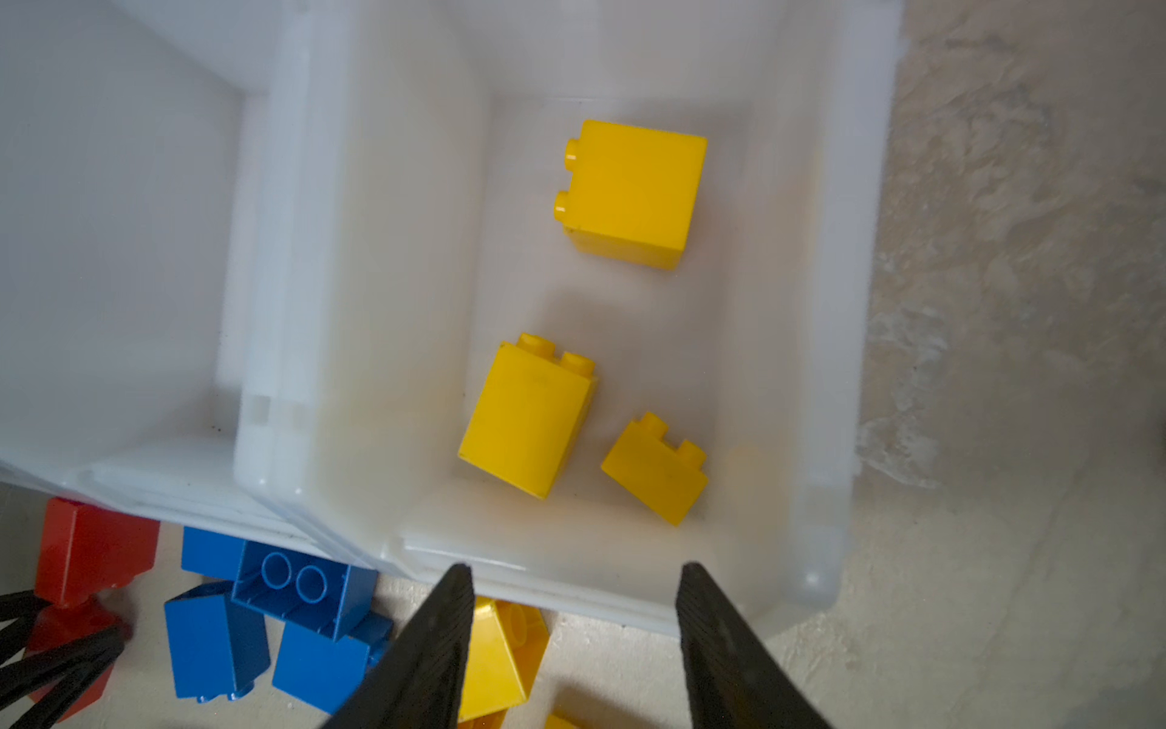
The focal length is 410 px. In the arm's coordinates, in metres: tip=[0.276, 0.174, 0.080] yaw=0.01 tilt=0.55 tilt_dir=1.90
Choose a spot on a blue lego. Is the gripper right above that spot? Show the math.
Blue lego: pixel (220, 654)
Where the gripper would land: (603, 511)
Offset right in the picture: about -0.166 m
Offset up in the picture: about -0.064 m
Picture right, in the arm's axes = (cos(yaw), sin(yaw)) = (cos(0.01), sin(0.01)) = (1.000, 0.010)
Picture up, in the arm's axes = (-sin(yaw), cos(yaw)) = (-0.010, 1.000)
Move = offset right * picture right + offset up * picture up = -0.166 * (1.000, 0.010) + (-0.064) * (-0.010, 1.000) = (-0.165, -0.066) m
New position = tip + move = (0.276, 0.174) + (-0.165, -0.066) = (0.111, 0.108) m
Length of the move = sqrt((-0.165)^2 + (-0.066)^2) = 0.178 m
Lined up (within 0.02 m)? 0.178 >= 0.02, so no
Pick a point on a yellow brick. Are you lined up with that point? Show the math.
Yellow brick: pixel (536, 393)
Where the gripper would land: (603, 511)
Offset right in the picture: about -0.018 m
Offset up in the picture: about 0.042 m
Picture right, in the arm's axes = (cos(yaw), sin(yaw)) = (cos(0.01), sin(0.01)) = (1.000, 0.010)
Picture up, in the arm's axes = (-sin(yaw), cos(yaw)) = (-0.010, 1.000)
Move = offset right * picture right + offset up * picture up = -0.018 * (1.000, 0.010) + 0.042 * (-0.010, 1.000) = (-0.018, 0.042) m
New position = tip + move = (0.276, 0.174) + (-0.018, 0.042) = (0.258, 0.216) m
Length of the move = sqrt((-0.018)^2 + 0.042^2) = 0.046 m
Lined up (within 0.02 m)? 0.046 >= 0.02, so no
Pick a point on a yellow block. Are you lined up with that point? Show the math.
Yellow block: pixel (625, 206)
Where the gripper would land: (603, 511)
Offset right in the picture: about 0.011 m
Offset up in the picture: about 0.096 m
Picture right, in the arm's axes = (cos(yaw), sin(yaw)) = (cos(0.01), sin(0.01)) = (1.000, 0.010)
Picture up, in the arm's axes = (-sin(yaw), cos(yaw)) = (-0.010, 1.000)
Move = offset right * picture right + offset up * picture up = 0.011 * (1.000, 0.010) + 0.096 * (-0.010, 1.000) = (0.010, 0.096) m
New position = tip + move = (0.276, 0.174) + (0.010, 0.096) = (0.286, 0.270) m
Length of the move = sqrt(0.010^2 + 0.096^2) = 0.097 m
Lined up (within 0.02 m)? 0.097 >= 0.02, so no
